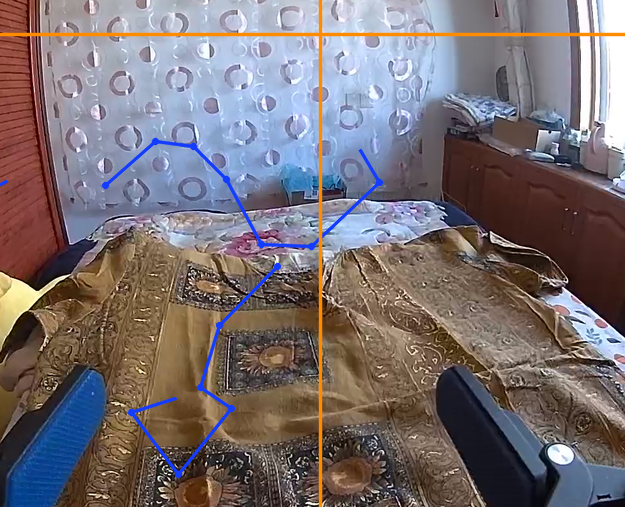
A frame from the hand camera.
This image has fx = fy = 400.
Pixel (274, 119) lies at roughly 2.1m from the camera.
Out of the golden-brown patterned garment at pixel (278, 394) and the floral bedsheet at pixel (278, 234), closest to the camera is the golden-brown patterned garment.
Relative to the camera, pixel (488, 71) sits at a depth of 2.2m.
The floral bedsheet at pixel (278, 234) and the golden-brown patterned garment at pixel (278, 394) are 1.1m apart.
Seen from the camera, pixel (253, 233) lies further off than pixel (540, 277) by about 0.9m.
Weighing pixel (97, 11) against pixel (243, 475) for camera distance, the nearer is pixel (243, 475).
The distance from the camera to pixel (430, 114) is 2.3m.
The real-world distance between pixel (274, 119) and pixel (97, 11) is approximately 1.2m.
